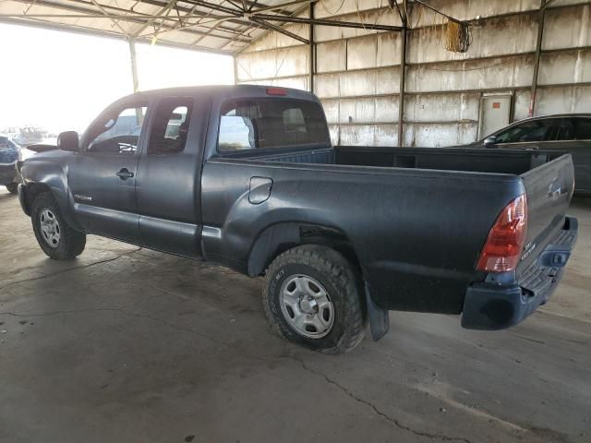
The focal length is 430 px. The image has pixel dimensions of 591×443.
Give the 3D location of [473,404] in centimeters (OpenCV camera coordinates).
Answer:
(98, 101, 237)

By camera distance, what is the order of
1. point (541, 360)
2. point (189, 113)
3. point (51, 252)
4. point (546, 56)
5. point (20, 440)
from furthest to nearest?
point (546, 56) → point (51, 252) → point (189, 113) → point (541, 360) → point (20, 440)

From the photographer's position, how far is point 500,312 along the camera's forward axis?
7.13 ft

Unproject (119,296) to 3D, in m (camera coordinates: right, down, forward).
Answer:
(-1.59, 0.68, 3.90)

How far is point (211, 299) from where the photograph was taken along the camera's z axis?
3840mm

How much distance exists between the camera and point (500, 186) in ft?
6.70

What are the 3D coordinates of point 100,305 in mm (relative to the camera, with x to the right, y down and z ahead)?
(-1678, 726, 3711)

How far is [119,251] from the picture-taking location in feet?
17.2

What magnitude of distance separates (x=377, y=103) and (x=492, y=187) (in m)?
14.1

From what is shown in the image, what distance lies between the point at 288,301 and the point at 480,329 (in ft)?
3.99

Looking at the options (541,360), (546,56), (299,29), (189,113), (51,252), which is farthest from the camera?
(299,29)

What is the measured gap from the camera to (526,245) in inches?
91.2

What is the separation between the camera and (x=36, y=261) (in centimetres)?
489

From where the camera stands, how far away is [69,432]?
2.21 m

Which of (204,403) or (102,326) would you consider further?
(102,326)

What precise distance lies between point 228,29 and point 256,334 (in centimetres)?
1658

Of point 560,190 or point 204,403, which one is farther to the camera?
point 560,190

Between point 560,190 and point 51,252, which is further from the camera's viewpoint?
point 51,252

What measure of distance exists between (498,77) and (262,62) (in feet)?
32.4

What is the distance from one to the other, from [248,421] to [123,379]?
90 centimetres

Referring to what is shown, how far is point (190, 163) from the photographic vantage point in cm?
320

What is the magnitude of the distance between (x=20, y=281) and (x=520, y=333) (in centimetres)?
454

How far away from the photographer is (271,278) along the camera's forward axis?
294 centimetres
